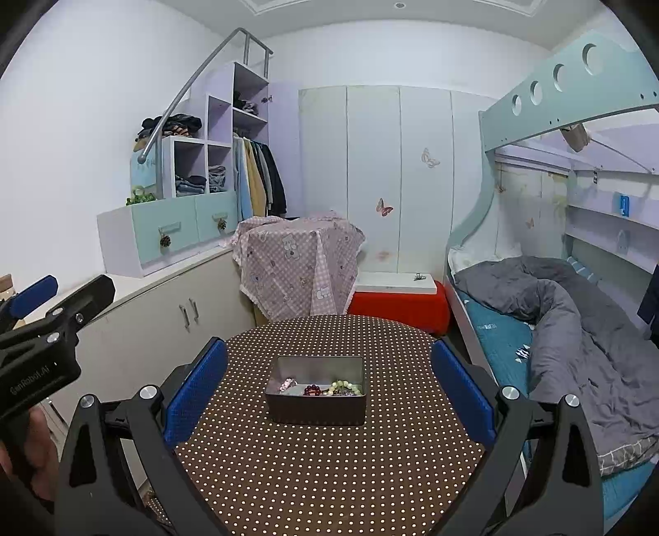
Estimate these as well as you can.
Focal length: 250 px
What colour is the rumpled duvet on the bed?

The duvet is grey.

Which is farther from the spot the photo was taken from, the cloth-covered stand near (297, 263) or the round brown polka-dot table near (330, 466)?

The cloth-covered stand, by depth.

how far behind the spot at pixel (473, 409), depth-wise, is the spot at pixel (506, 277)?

Depth difference is 1.20 meters.

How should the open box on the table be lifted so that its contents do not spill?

Keep it level and upright.

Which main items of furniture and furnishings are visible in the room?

The room contains a round table, a bed, shelves, drawers, white cabinets and a cloth-covered object.

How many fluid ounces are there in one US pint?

There are 16 US fluid ounces in one US pint.

